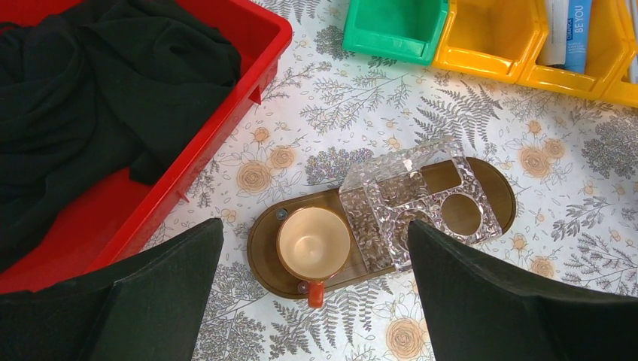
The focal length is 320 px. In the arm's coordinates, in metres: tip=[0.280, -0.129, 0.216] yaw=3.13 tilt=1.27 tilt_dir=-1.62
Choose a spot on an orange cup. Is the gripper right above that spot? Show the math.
Orange cup: pixel (313, 235)
Where the gripper would land: (301, 265)
Error right in the image ≈ 0.010 m
Error up in the image ≈ 0.027 m
Image right, in the arm's axes = (cos(yaw), sin(yaw)) = (cos(3.13), sin(3.13)) = (-1.000, 0.012)
Image up, in the arm's axes = (-sin(yaw), cos(yaw)) = (-0.012, -1.000)
Move = error right × image right + error up × image up = 0.010 × (-1.000, 0.012) + 0.027 × (-0.012, -1.000) = (-0.010, -0.027) m
Goal = tip + move = (0.280, -0.129) + (-0.010, -0.027) = (0.270, -0.156) m
Length of the move = √((-0.010)² + (-0.027)²) = 0.029 m
Lined up (within 0.02 m)? 0.029 ≥ 0.02, so no
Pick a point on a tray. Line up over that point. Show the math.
Tray: pixel (277, 281)
Where the gripper would land: (301, 265)
Error right in the image ≈ -0.019 m
Error up in the image ≈ -0.007 m
Image right, in the arm's axes = (cos(yaw), sin(yaw)) = (cos(3.13), sin(3.13)) = (-1.000, 0.012)
Image up, in the arm's axes = (-sin(yaw), cos(yaw)) = (-0.012, -1.000)
Move = error right × image right + error up × image up = -0.019 × (-1.000, 0.012) + (-0.007) × (-0.012, -1.000) = (0.019, 0.007) m
Goal = tip + move = (0.280, -0.129) + (0.019, 0.007) = (0.299, -0.122) m
Length of the move = √(0.019² + 0.007²) = 0.02025 m
Already lined up (within 0.02 m)? 0.02025 ≥ 0.02, so no
